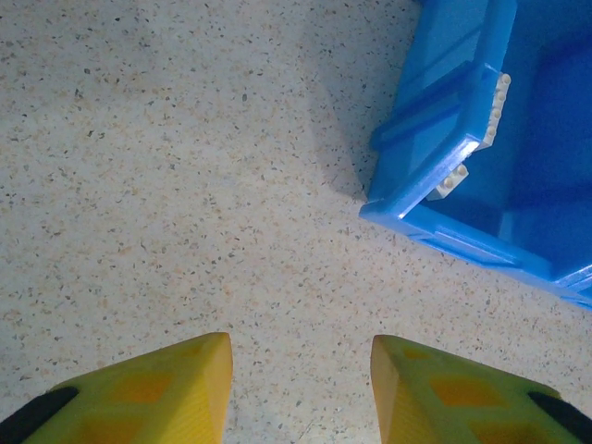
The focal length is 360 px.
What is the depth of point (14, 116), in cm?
21.0
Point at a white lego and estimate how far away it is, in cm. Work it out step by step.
Pixel: (457, 179)
Edge pixels: (432, 200), (465, 168)
Size in the image = √((465 − 432)² + (200 − 168)²) = 46 px
Physical size ≈ 3.5 cm
Depth = focal length × physical size ÷ size in the image = 360 × 3.5 ÷ 46 = 27.4 cm
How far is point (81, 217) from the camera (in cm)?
21.7
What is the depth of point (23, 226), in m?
0.208
